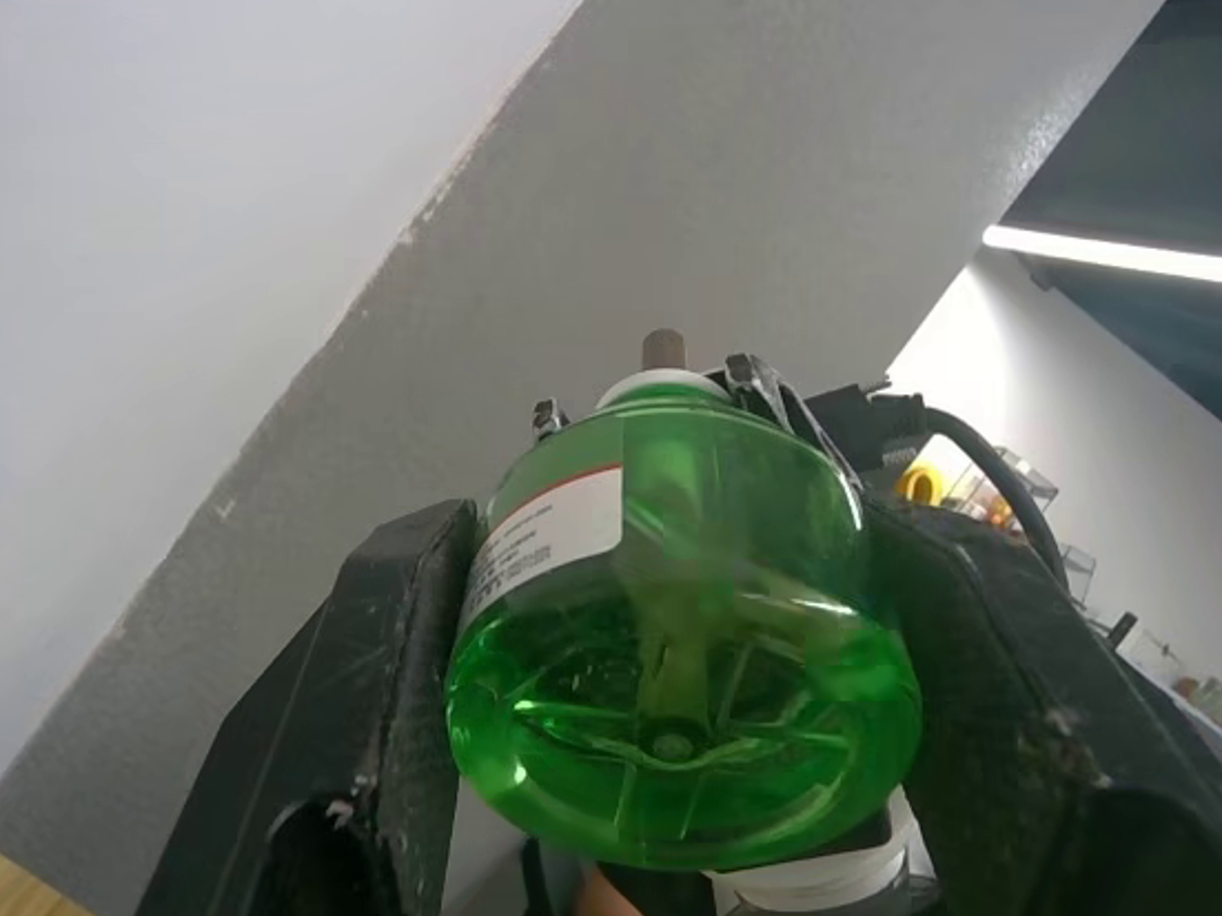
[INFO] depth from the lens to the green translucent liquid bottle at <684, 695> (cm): 7.7
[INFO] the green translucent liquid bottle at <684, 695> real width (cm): 3.9
